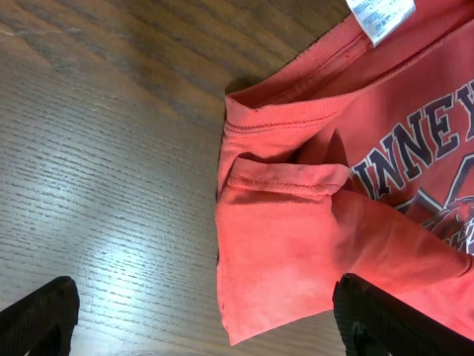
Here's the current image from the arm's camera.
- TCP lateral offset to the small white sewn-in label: right by 10.6 centimeters
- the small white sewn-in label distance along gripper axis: 14.6 centimeters
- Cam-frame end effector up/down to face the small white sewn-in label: up
